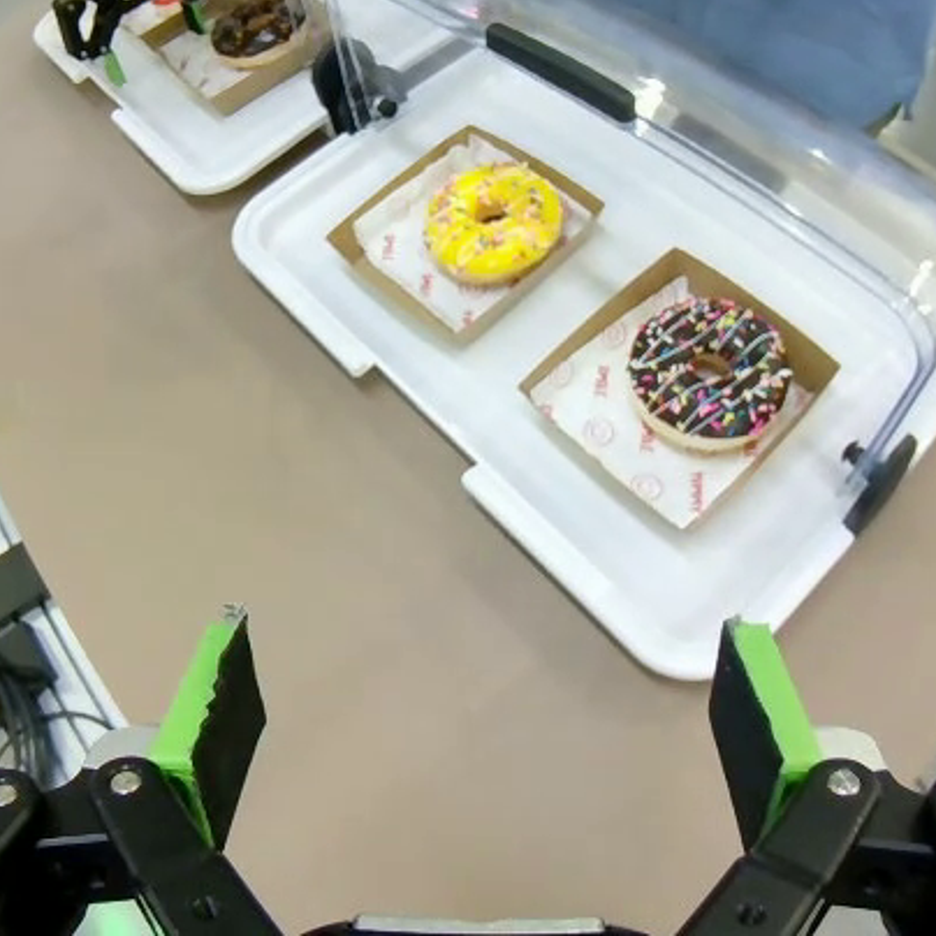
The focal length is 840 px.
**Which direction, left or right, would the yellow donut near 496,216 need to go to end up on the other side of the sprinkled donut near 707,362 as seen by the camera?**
right

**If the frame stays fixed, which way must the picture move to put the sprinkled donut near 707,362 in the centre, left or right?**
left

